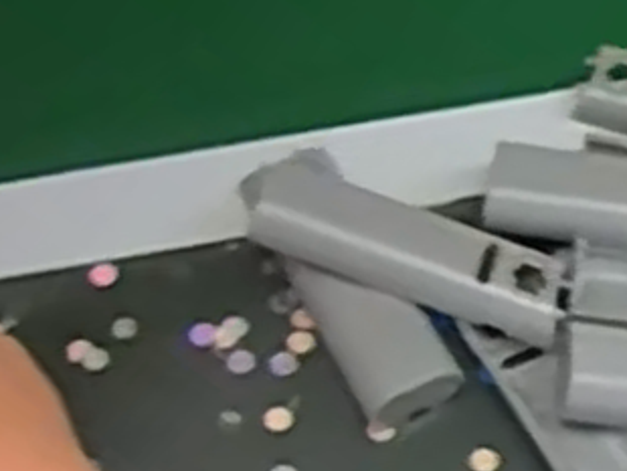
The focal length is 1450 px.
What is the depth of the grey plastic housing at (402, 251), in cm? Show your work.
Endpoints: (245, 177), (563, 318)
True size ≈ 11.2 cm
Size in the image = √((563 − 245)² + (318 − 177)²) = 348 px
Depth = focal length × true size ÷ size in the image = 1450 × 11.2 ÷ 348 = 46.7 cm
